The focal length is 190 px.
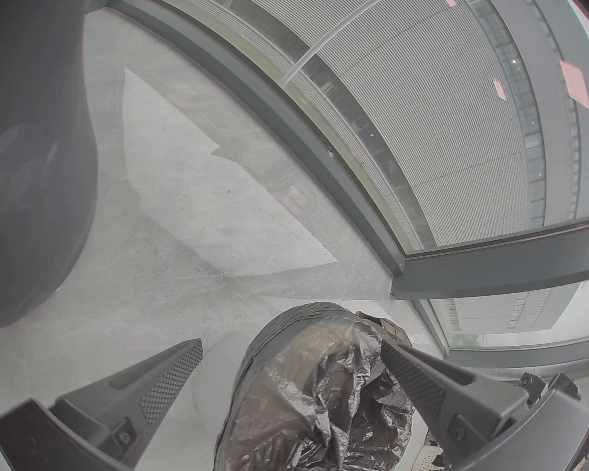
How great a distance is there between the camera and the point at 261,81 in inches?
15.21

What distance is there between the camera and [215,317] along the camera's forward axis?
0.27 meters

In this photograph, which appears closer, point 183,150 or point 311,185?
point 183,150

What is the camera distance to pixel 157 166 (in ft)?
0.85

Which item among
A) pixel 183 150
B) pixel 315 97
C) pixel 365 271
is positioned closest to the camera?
pixel 183 150

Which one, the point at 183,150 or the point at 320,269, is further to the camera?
the point at 320,269

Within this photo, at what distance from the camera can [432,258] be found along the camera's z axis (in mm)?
608

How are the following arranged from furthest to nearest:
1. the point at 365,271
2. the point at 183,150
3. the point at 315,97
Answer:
the point at 365,271 → the point at 315,97 → the point at 183,150

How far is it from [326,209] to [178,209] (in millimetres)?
359

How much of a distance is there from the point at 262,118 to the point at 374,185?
1.174 feet

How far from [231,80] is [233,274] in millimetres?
429

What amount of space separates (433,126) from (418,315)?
0.94 m

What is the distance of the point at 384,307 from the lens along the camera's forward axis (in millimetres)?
625

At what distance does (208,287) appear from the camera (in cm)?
27.5

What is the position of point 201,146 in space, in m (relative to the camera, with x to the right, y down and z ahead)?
(-0.171, -0.168, 0.313)

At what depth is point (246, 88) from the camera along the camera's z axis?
364 mm

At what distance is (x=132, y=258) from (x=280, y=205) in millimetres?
293

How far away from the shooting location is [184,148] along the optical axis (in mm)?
293

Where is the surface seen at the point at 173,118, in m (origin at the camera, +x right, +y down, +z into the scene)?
(-0.223, -0.224, 0.285)

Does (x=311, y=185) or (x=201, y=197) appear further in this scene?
(x=311, y=185)

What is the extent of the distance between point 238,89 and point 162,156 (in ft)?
0.82

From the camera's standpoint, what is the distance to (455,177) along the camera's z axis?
0.39 meters

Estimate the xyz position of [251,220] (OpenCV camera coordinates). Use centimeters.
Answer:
(-8.1, -2.8, 35.4)
